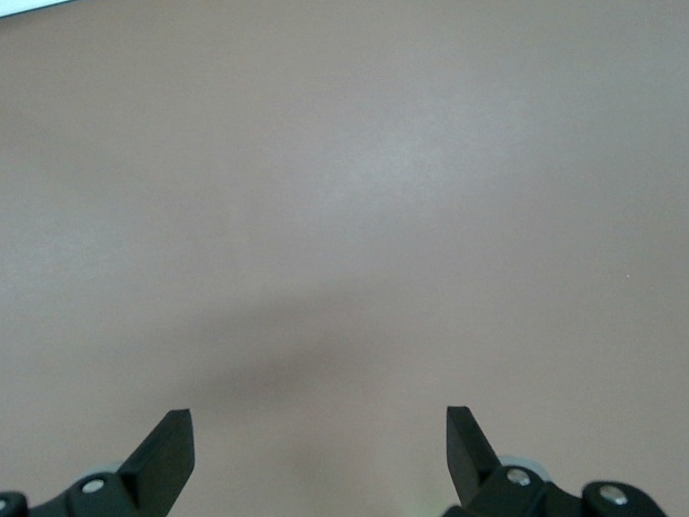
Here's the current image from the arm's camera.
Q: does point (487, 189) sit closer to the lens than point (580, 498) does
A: nope
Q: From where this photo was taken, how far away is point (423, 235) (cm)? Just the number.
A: 65.5
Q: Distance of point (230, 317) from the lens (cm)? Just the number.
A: 67.0
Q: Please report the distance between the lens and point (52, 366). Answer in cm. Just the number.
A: 68.2
